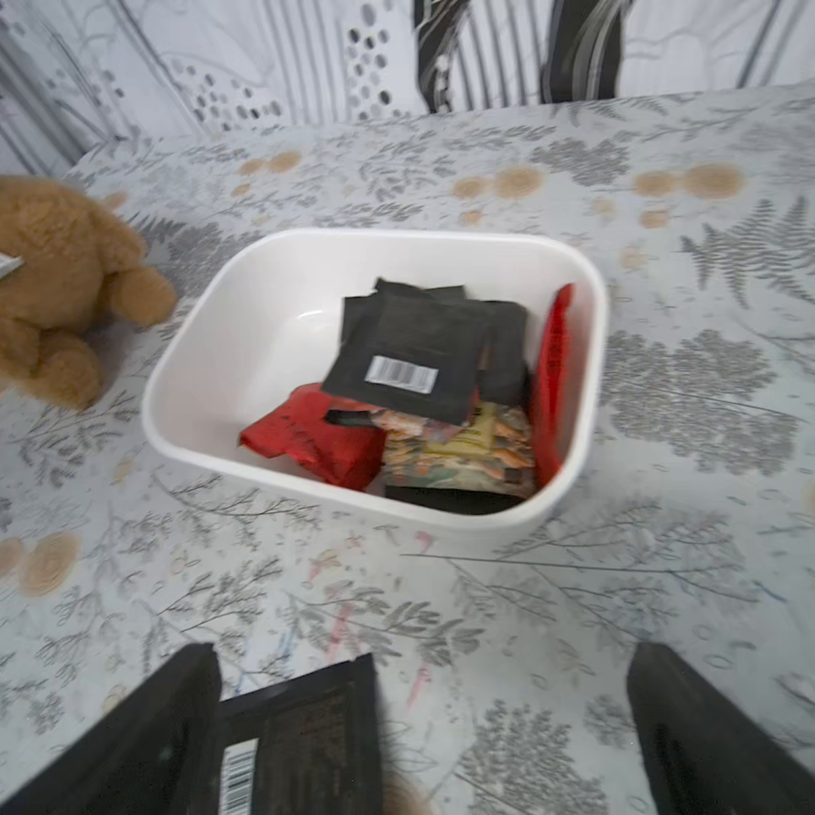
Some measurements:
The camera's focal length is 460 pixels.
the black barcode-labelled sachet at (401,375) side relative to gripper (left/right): left
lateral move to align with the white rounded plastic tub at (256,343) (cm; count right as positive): -12.5
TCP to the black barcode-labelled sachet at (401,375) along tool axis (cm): 16.0
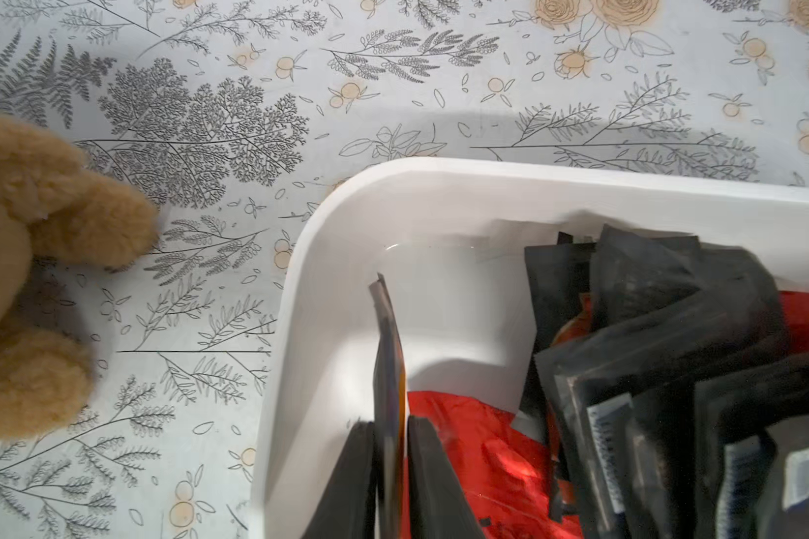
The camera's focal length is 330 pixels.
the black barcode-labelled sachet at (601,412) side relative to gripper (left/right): right
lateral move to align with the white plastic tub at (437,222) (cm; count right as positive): 2.5
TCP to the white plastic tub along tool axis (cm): 8.8
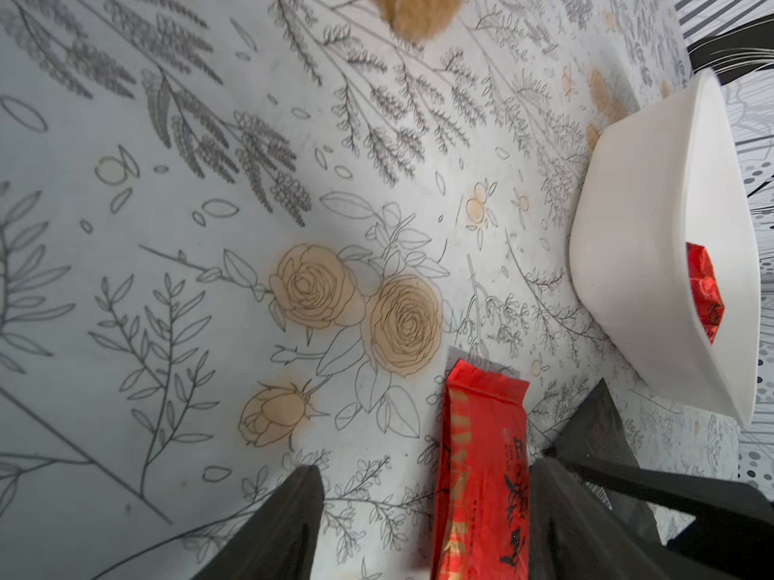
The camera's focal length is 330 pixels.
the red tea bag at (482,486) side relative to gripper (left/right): right
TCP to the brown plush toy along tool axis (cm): 8.9
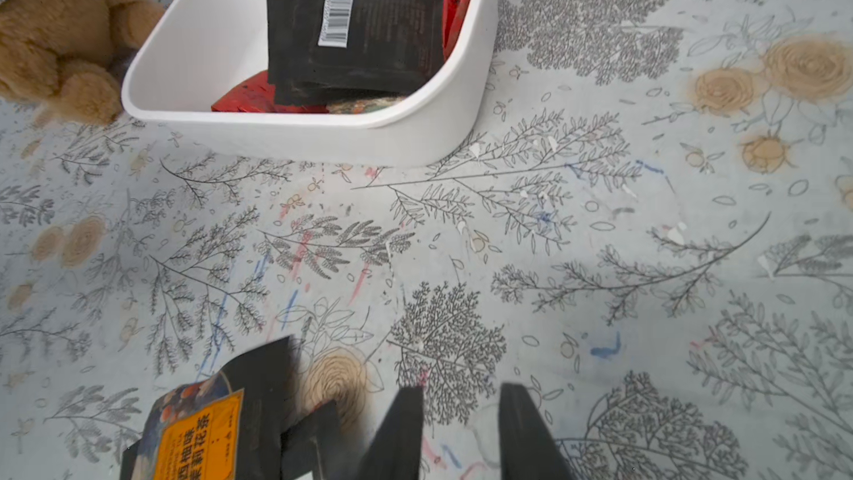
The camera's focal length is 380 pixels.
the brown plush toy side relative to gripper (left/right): left
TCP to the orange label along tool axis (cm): 4.9
